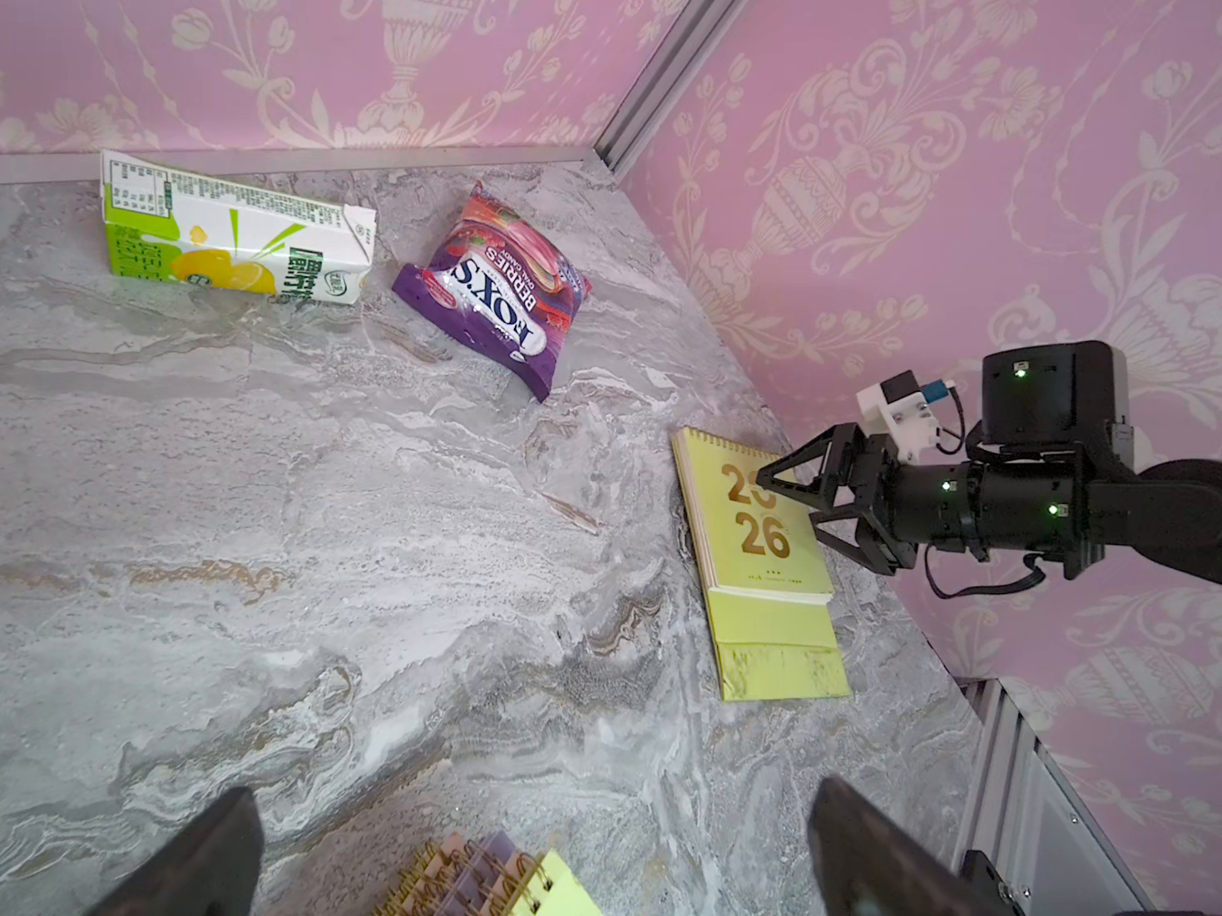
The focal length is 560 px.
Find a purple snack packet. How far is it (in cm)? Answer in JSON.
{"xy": [497, 289], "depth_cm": 40.8}
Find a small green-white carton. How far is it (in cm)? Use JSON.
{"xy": [198, 230], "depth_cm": 29.9}
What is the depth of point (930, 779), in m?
0.497
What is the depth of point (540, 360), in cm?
42.1
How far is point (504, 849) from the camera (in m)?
0.242
